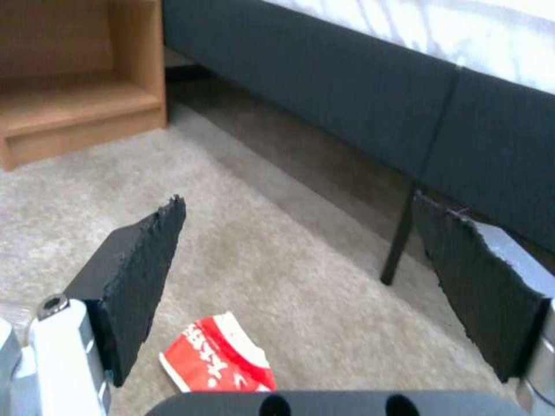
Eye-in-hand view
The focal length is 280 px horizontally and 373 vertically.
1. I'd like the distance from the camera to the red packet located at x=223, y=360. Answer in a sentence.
The red packet located at x=223, y=360 has a depth from the camera of 38 centimeters.
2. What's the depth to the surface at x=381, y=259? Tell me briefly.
The scene depth at the surface at x=381, y=259 is 63 centimeters.
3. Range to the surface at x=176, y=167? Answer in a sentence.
Relative to the camera, the surface at x=176, y=167 sits at a depth of 75 centimeters.
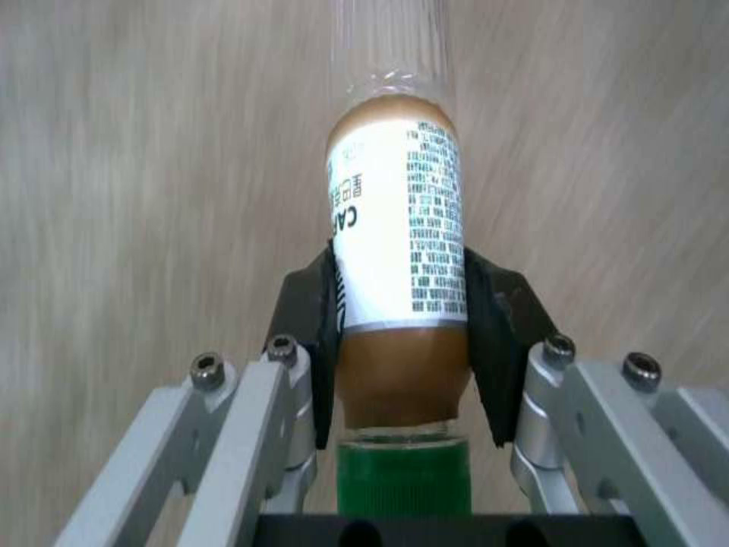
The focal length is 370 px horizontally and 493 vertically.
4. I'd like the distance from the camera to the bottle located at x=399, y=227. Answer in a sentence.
The bottle located at x=399, y=227 has a depth from the camera of 11 centimeters.
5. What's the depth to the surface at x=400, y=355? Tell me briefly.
The scene depth at the surface at x=400, y=355 is 11 centimeters.
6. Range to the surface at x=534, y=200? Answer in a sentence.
Relative to the camera, the surface at x=534, y=200 sits at a depth of 24 centimeters.
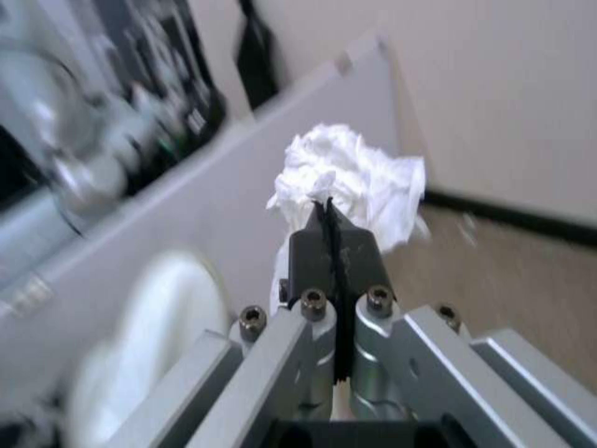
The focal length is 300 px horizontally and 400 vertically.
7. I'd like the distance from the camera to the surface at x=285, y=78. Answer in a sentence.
The surface at x=285, y=78 has a depth from the camera of 115 centimeters.
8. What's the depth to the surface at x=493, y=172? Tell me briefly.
The scene depth at the surface at x=493, y=172 is 72 centimeters.
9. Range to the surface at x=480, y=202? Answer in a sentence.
Relative to the camera, the surface at x=480, y=202 sits at a depth of 79 centimeters.
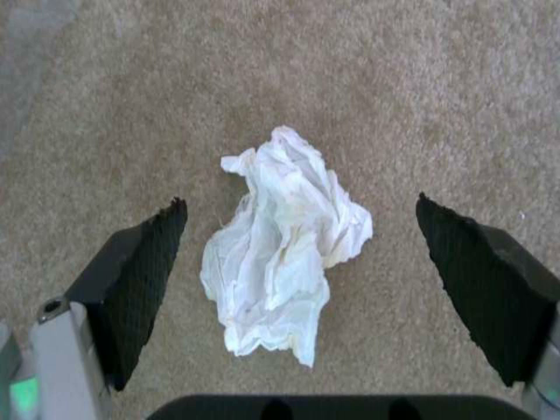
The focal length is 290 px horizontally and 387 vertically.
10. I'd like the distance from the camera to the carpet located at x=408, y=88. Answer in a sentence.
The carpet located at x=408, y=88 has a depth from the camera of 19 centimeters.
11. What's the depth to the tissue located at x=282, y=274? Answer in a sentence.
The scene depth at the tissue located at x=282, y=274 is 16 centimeters.
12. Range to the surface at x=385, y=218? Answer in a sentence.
Relative to the camera, the surface at x=385, y=218 sits at a depth of 18 centimeters.
